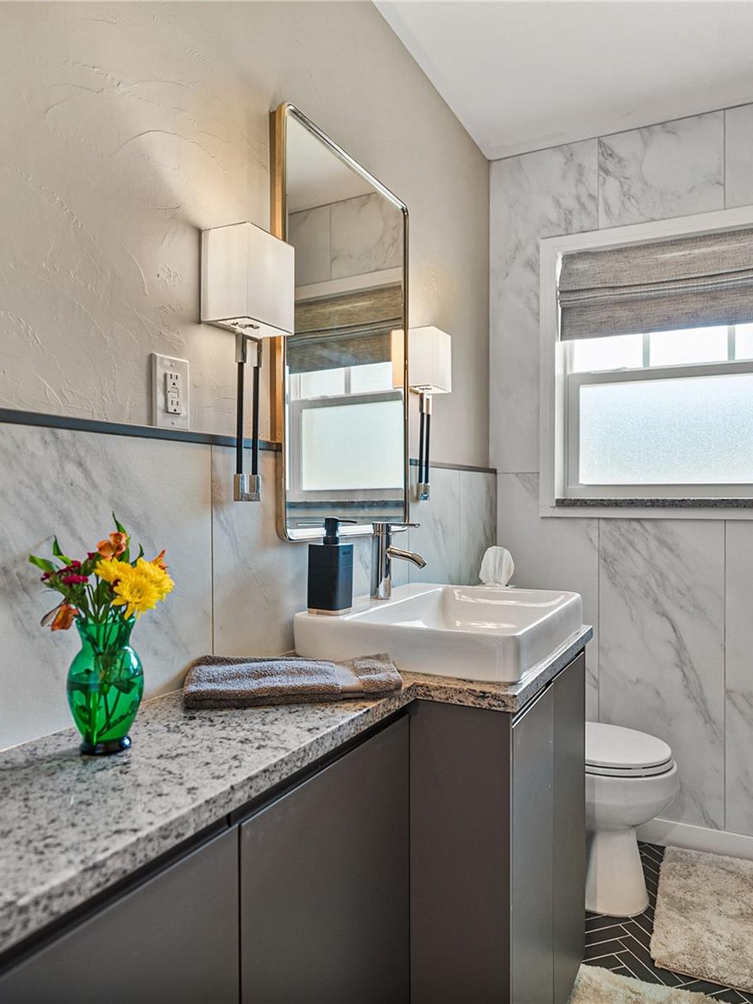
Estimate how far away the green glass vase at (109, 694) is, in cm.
95.7
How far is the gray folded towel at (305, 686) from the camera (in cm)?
123.8
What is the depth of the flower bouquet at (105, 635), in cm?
95.6
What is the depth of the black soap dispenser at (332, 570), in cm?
160.8
